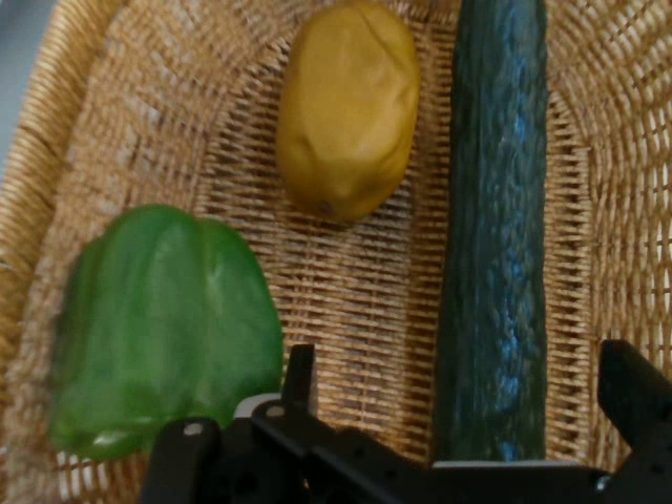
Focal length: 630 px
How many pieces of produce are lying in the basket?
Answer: Three pieces.
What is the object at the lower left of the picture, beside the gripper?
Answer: The object at the lower left is a green bell pepper.
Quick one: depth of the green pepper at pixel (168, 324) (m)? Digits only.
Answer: 0.190
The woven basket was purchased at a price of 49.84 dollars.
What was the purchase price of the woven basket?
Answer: The woven basket was purchased for 49.84 dollars.
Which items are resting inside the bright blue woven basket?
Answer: The woven basket is not bright blue; it is a tan, straw-like colour.
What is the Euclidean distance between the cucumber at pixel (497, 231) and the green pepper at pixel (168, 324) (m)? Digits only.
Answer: 0.117
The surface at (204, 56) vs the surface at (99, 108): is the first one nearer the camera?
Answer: no
